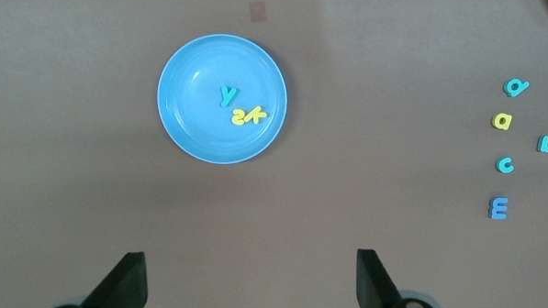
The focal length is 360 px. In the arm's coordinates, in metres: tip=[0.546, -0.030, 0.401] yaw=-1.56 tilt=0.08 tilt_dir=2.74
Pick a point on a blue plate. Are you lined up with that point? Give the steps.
Blue plate: pixel (216, 61)
Spot straight below the gripper: (276, 123)
Gap right in the picture ≈ -0.092 m
Gap up in the picture ≈ 0.095 m
Picture right, in the arm's axes = (cos(yaw), sin(yaw)) = (cos(-1.56), sin(-1.56)) = (0.011, -1.000)
Picture up, in the arm's axes = (-sin(yaw), cos(yaw)) = (1.000, 0.011)
Move = gap right × picture right + gap up × picture up = -0.092 × (0.011, -1.000) + 0.095 × (1.000, 0.011) = (0.094, 0.093) m
Target = tip + move = (0.546, -0.030) + (0.094, 0.093) = (0.640, 0.063) m
Length of the move = √(0.094² + 0.093²) = 0.132 m
Lined up (within 0.02 m)? 0.132 ≥ 0.02, so no
